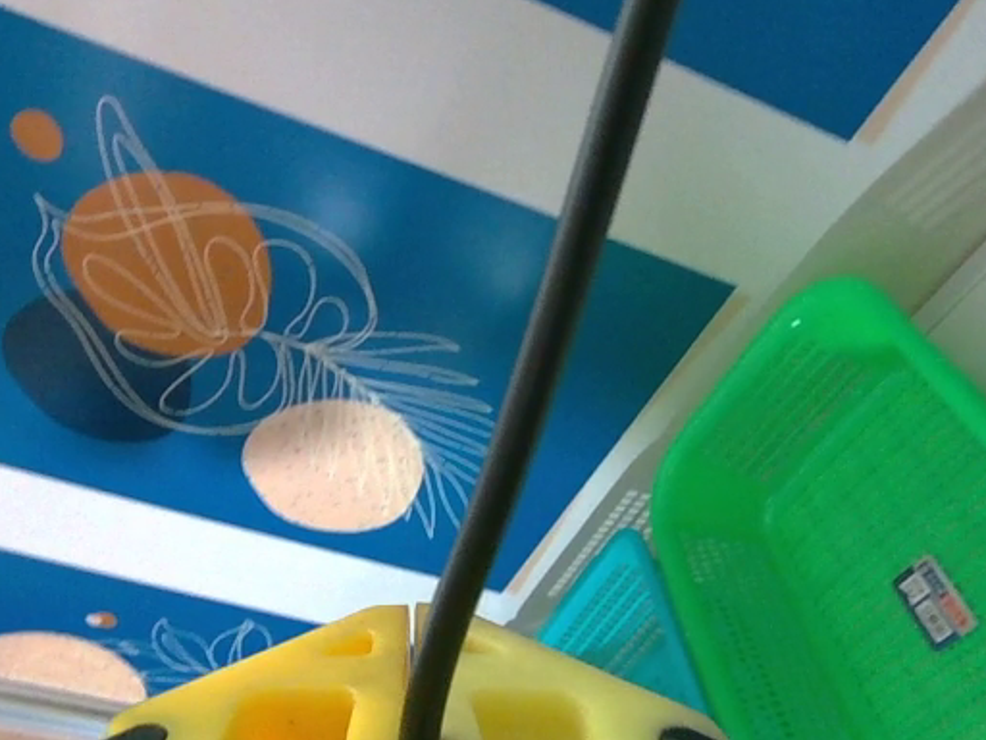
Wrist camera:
Q: Find the true width of the printed tag seen at (938,609).
A: 1.2 inches
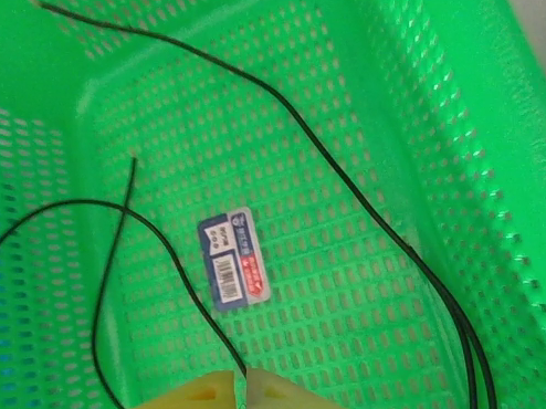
Q: Find the true width of the small printed label seen at (235,272).
A: 1.3 inches
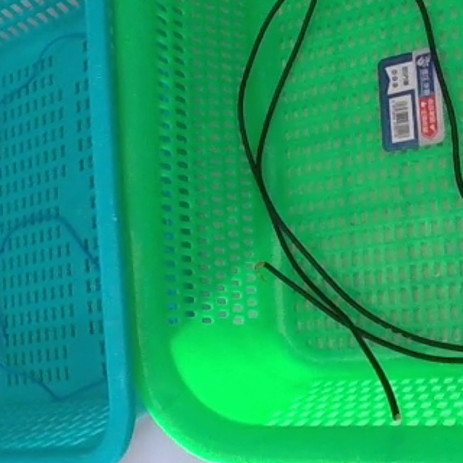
Q: Find the true width of the small label seen at (411,93).
A: 1.3 inches
